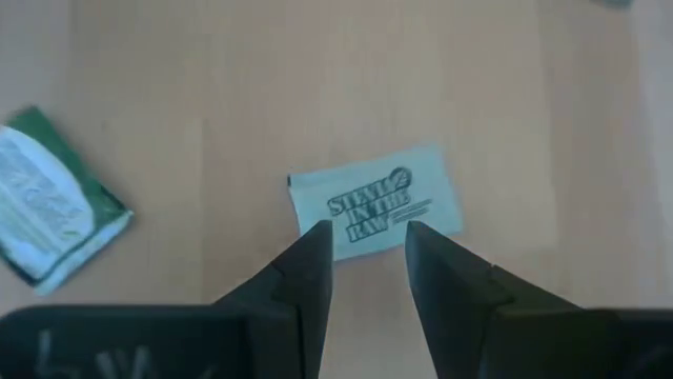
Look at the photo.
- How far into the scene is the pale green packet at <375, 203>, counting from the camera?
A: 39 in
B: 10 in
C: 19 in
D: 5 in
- D
